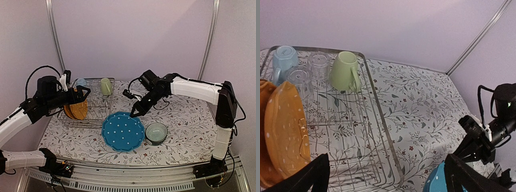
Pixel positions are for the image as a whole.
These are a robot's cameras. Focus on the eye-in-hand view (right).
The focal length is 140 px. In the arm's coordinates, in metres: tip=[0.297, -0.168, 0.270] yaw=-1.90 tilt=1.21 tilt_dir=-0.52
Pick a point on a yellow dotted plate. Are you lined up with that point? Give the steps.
Yellow dotted plate: pixel (286, 132)
Going straight down, the gripper lands at: (339, 180)
Error right in the image ~ -0.121 m
Error up in the image ~ 0.049 m
Image right, in the arm's axes = (cos(yaw), sin(yaw)) = (cos(-1.90), sin(-1.90)) = (-0.323, -0.946)
Image up, in the arm's axes = (-sin(yaw), cos(yaw)) = (0.946, -0.323)
Move = error right * image right + error up * image up = -0.121 * (-0.323, -0.946) + 0.049 * (0.946, -0.323) = (0.085, 0.099) m
New position = tip + move = (0.297, -0.168) + (0.085, 0.099) = (0.382, -0.069) m
Length of the move = sqrt(0.085**2 + 0.099**2) = 0.130 m
Lined up (within 0.02 m)? 0.130 >= 0.02, so no
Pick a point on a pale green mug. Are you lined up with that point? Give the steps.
Pale green mug: pixel (344, 72)
Going straight down, the gripper lands at: (339, 180)
Error right in the image ~ -0.052 m (as if seen from straight overhead; perspective puts the point's pixel right of the landing spot)
Error up in the image ~ 0.260 m
Image right, in the arm's axes = (cos(yaw), sin(yaw)) = (cos(-1.90), sin(-1.90)) = (-0.323, -0.946)
Image up, in the arm's axes = (-sin(yaw), cos(yaw)) = (0.946, -0.323)
Move = error right * image right + error up * image up = -0.052 * (-0.323, -0.946) + 0.260 * (0.946, -0.323) = (0.263, -0.035) m
New position = tip + move = (0.297, -0.168) + (0.263, -0.035) = (0.560, -0.203) m
Length of the move = sqrt(0.263**2 + (-0.035)**2) = 0.265 m
Lined up (within 0.02 m)? 0.265 >= 0.02, so no
